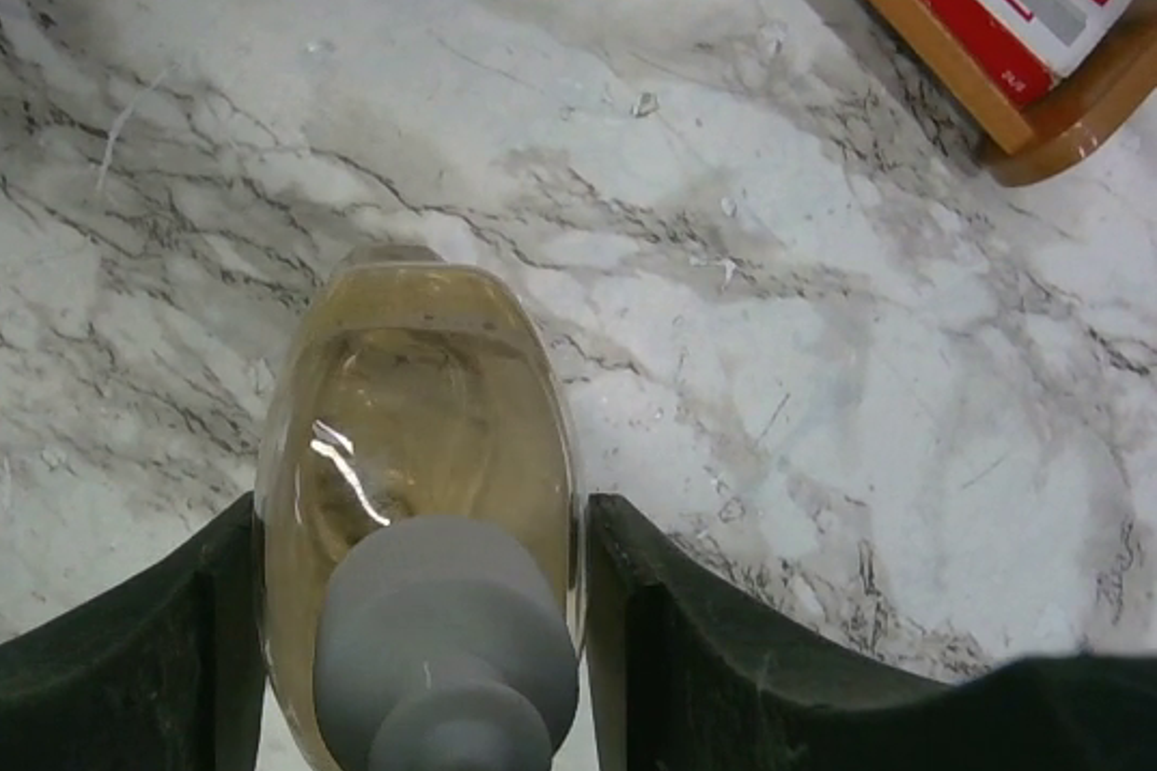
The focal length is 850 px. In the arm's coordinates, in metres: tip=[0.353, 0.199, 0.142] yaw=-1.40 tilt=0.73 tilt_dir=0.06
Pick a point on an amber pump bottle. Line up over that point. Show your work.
Amber pump bottle: at (416, 489)
Spot straight below the gripper: (432, 506)
Gap right in the image ~ -0.003 m
Gap up in the image ~ 0.006 m
Image right, in the arm's axes = (cos(yaw), sin(yaw)) = (cos(-1.40), sin(-1.40)) = (0.170, -0.985)
Image up, in the arm's axes = (-sin(yaw), cos(yaw)) = (0.985, 0.170)
Move = gap right * image right + gap up * image up = -0.003 * (0.170, -0.985) + 0.006 * (0.985, 0.170) = (0.005, 0.004) m
Target = tip + move = (0.353, 0.199) + (0.005, 0.004) = (0.358, 0.203) m
Distance to move = sqrt(0.005**2 + 0.004**2) = 0.006 m
Lined up already (within 0.02 m)? 0.006 < 0.02, so yes
